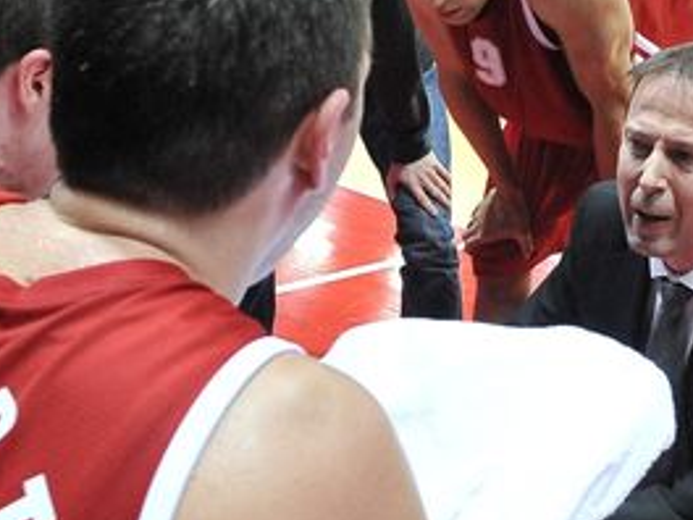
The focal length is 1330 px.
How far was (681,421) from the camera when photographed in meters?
2.15

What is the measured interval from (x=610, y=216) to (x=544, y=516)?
1184 millimetres

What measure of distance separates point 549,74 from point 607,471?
1814mm

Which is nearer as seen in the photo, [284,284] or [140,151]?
[140,151]

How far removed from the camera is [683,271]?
2160mm

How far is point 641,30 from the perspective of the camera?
2.84m

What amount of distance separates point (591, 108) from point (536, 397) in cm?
178

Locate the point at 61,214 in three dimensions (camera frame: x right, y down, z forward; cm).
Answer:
(-23, -4, 112)

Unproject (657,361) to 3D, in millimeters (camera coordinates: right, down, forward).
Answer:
(517, 168, 2188)

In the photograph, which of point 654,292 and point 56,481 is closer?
point 56,481

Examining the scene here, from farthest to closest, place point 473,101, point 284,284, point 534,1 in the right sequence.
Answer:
point 284,284 > point 473,101 > point 534,1

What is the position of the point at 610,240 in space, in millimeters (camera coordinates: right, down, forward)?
(457, -34, 2278)

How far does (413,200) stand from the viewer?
135 inches

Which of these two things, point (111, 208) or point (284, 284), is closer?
point (111, 208)

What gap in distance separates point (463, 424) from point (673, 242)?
3.40 ft

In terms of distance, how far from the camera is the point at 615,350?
4.39 feet

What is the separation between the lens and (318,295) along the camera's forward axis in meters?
4.21

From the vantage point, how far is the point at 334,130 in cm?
113

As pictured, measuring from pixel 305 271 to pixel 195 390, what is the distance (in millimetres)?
3517

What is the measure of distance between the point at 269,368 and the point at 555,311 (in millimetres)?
1477

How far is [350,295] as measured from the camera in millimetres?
4215

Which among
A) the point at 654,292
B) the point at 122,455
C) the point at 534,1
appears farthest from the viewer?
the point at 534,1

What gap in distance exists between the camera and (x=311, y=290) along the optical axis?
168 inches
